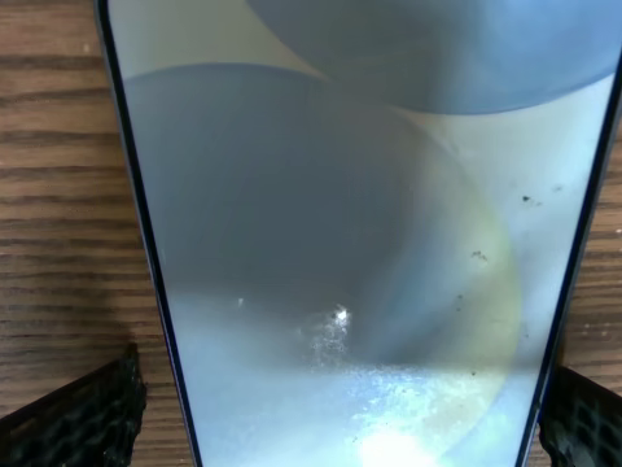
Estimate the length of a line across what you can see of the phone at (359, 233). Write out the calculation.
Physical span ≈ 8.4 cm
Opposite edges: (143, 233), (586, 233)
Span in pixels = 586 − 143 = 443 px
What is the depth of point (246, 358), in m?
0.089
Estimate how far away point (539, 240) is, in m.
0.079
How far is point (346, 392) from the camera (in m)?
0.092
